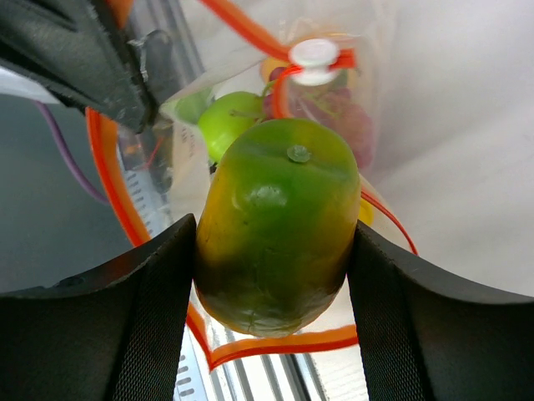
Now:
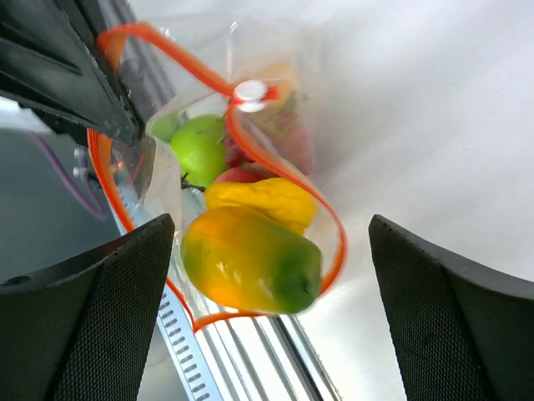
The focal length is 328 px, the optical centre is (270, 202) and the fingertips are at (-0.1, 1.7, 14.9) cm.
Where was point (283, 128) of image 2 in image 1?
[337, 108]
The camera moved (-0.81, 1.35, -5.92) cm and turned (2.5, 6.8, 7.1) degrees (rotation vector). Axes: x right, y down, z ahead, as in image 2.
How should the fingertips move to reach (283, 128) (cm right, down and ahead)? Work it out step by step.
Same point in image 1: (337, 108)
Lens distortion: small
Without the rotation = (337, 108) rotated by (-2.5, -6.8, -7.1) degrees = (286, 120)
Shift in y = 120 − 128 = -8 px, too small to triangulate
Estimated depth ≈ 32.8 cm
Right of the camera = (x − centre x) × depth ÷ focal length = (283 − 270) × 32.8 ÷ 328 = 1.3 cm
Down from the camera = (y − centre y) × depth ÷ focal length = (128 − 202) × 32.8 ÷ 328 = -7.4 cm
Offset = (right, down, depth) − fingertips = (1.3, -7.4, 32.8) − (-0.1, 1.7, 14.9) = (1.4, -9.1, 17.9) cm
Between the fingers? no
